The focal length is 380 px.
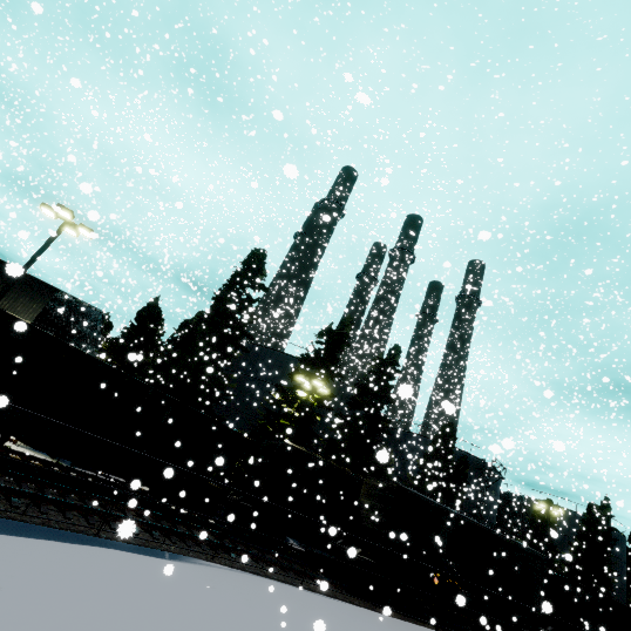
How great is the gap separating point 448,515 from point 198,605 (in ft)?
49.4

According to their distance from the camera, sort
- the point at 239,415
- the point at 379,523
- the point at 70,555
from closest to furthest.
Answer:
the point at 70,555
the point at 379,523
the point at 239,415

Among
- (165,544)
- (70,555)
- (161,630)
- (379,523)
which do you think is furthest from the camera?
(379,523)

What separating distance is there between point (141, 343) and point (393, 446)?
30533 millimetres

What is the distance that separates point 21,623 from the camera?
4.86 metres

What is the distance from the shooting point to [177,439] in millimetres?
16955

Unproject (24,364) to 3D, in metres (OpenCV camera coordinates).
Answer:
(-10.10, 1.74, 13.38)

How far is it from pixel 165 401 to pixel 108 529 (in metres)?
6.23

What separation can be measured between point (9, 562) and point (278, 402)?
21192 mm

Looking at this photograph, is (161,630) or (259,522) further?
(259,522)

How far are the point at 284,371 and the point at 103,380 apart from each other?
19637 mm

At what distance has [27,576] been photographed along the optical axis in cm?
614

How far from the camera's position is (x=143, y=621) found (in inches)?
246

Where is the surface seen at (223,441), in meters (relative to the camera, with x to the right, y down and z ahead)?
(-4.47, 6.23, 18.52)

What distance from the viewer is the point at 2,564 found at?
20.3 feet

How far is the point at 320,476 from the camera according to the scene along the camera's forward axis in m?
20.8

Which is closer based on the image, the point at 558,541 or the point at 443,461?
the point at 443,461

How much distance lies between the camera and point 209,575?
10355 millimetres

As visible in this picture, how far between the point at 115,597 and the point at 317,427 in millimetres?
27025

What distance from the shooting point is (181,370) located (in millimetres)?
28741

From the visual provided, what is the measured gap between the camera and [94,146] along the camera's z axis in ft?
45.5

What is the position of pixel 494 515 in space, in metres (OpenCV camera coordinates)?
(20.09, 22.59, 41.55)

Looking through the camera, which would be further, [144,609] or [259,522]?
[259,522]
